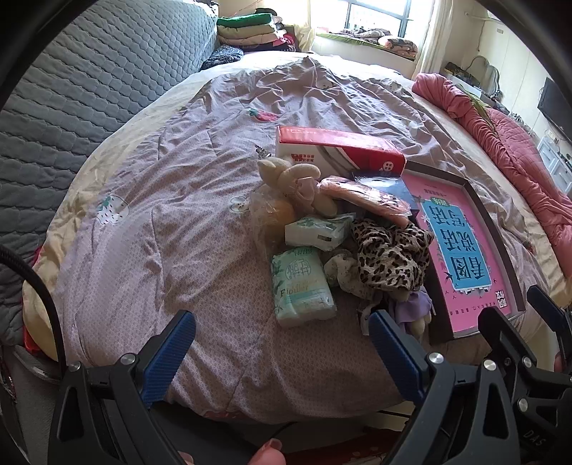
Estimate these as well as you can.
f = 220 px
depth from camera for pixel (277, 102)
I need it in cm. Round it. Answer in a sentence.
The distance from the camera to pixel (277, 102) is 48 centimeters.
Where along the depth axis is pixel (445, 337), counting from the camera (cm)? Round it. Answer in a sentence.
The range from the camera to pixel (445, 337) is 18 centimeters.
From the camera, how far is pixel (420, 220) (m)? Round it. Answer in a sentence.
The camera is separated from pixel (420, 220) by 0.29 meters.
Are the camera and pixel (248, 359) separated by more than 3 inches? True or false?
True.
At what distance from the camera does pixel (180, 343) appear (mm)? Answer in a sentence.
Pixel (180, 343) lies at roughly 91 millimeters from the camera.
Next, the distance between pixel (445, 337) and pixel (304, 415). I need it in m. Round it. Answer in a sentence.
The segment joining pixel (445, 337) and pixel (304, 415) has a length of 0.17 meters.
